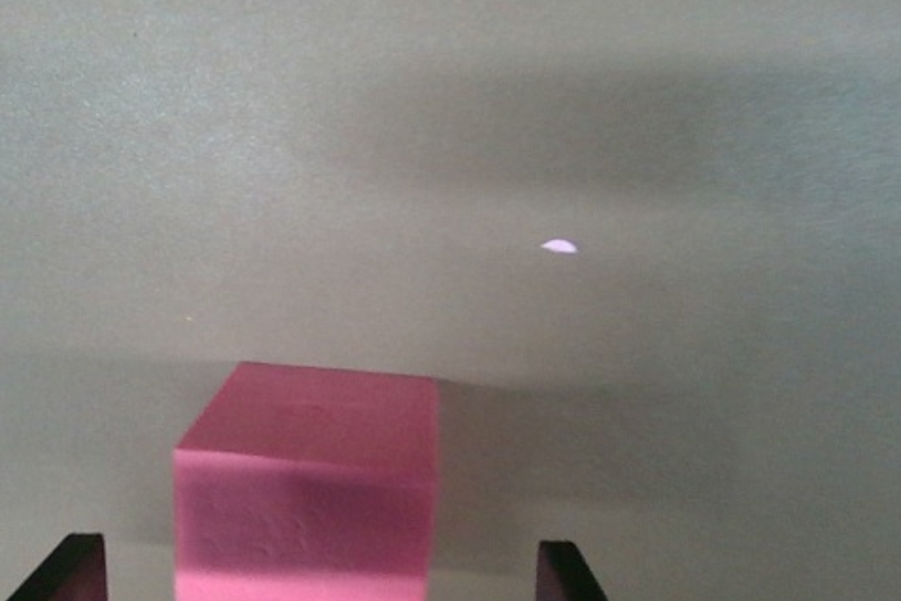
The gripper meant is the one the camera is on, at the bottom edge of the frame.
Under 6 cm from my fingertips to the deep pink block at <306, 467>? Yep
